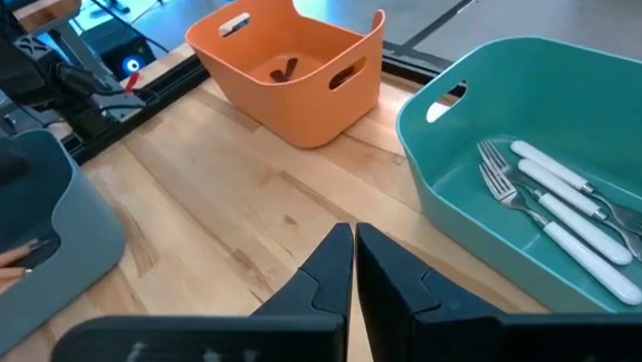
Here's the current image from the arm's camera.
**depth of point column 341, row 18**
2.553 m

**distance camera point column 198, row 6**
3.292 m

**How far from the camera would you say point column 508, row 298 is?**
0.308 m

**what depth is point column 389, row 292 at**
0.073 m

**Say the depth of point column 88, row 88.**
0.543 m

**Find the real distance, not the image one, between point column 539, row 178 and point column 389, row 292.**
0.358 m

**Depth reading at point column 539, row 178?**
0.364 m

